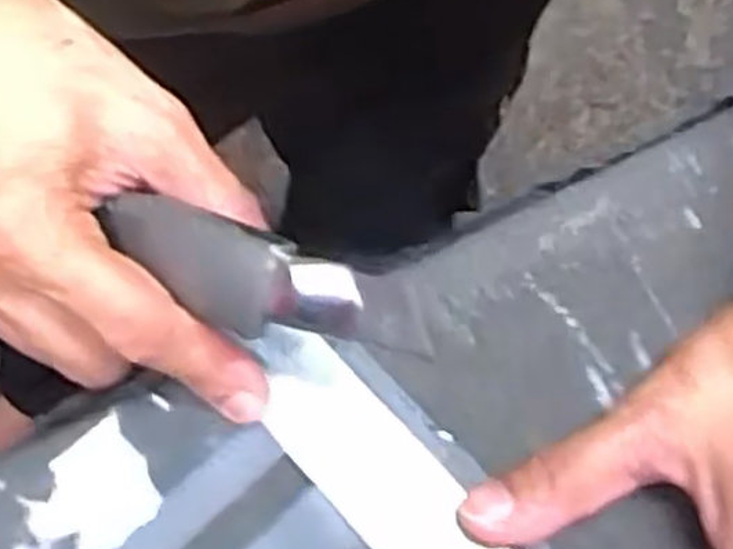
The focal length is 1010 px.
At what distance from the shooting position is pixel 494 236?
329 millimetres

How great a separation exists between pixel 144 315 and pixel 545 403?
0.125 metres

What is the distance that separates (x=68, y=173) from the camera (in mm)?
275

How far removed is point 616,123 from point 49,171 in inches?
43.79

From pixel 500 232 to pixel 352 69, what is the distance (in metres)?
0.299

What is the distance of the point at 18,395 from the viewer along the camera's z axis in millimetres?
1046

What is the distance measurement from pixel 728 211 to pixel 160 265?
0.182m

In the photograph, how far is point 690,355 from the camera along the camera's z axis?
29.6 cm

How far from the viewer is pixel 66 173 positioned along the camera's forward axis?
27.5 cm

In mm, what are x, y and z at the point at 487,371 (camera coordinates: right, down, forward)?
(37, 30, 313)

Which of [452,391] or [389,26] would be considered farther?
[389,26]

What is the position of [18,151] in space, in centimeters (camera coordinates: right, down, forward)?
(-9.4, -3.4, 27.2)

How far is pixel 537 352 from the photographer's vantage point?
12.45 inches

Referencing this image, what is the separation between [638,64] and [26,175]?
120.1cm

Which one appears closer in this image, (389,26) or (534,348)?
(534,348)

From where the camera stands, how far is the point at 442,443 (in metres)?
0.302

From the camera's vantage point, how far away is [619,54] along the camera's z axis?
53.47 inches

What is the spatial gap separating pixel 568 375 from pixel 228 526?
113mm

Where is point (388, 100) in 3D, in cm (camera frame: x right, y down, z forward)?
(1.3, -10.5, 61.1)

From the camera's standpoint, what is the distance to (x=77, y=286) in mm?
270
